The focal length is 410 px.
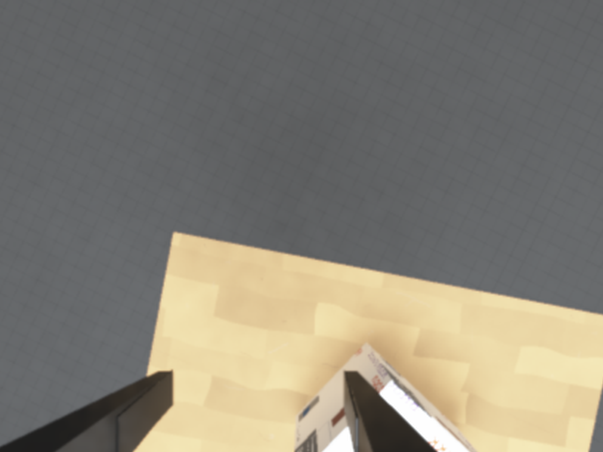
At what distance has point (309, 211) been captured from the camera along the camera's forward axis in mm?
260

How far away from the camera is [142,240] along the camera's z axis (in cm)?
25.9

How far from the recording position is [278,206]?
0.854 ft

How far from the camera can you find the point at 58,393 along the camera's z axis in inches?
9.97

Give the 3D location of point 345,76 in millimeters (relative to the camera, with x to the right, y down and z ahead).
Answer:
(28, -93, 265)

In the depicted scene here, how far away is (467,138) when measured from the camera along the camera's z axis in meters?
0.262

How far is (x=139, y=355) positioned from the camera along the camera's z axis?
25.5 cm

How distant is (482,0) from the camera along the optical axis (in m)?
0.268

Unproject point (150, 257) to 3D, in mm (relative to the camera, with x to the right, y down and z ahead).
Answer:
(-96, 21, 259)

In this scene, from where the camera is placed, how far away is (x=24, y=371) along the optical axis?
25.4 cm

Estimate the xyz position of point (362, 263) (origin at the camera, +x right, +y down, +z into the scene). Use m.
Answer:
(0.039, 0.025, 0.258)

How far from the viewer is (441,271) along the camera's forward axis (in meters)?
0.257
